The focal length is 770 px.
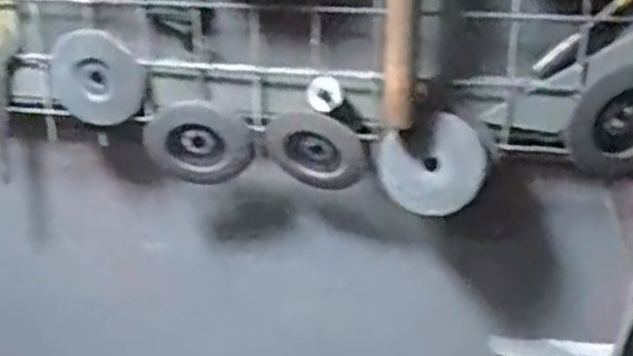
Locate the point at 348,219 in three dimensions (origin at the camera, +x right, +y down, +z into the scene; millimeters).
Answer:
(31, 41, 751)

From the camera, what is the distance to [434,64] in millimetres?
655

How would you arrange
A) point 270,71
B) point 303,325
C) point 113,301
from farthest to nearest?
point 113,301 → point 303,325 → point 270,71

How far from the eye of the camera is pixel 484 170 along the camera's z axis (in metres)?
0.64

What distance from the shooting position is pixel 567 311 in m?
0.77

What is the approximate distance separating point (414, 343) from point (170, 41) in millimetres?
407

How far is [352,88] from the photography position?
0.66 metres

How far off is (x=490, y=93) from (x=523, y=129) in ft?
0.14

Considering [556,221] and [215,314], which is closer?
[556,221]

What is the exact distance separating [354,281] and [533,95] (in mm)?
278

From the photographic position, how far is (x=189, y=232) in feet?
2.83

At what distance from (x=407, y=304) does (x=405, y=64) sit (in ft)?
0.92

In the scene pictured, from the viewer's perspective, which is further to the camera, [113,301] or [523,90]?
[113,301]

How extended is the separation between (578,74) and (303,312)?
1.325 feet

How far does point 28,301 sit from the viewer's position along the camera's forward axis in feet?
3.41

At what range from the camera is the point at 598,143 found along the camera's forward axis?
2.079ft

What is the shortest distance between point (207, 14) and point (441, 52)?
0.21 metres

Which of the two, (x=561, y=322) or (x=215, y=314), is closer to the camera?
(x=561, y=322)

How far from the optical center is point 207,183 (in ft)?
2.50

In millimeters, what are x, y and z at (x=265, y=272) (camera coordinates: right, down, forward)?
(-57, 104, 850)

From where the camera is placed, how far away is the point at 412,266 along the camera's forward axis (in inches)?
30.39

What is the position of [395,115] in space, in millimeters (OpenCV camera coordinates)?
(68, -54, 664)

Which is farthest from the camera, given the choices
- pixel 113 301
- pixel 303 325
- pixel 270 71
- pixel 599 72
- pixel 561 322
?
pixel 113 301
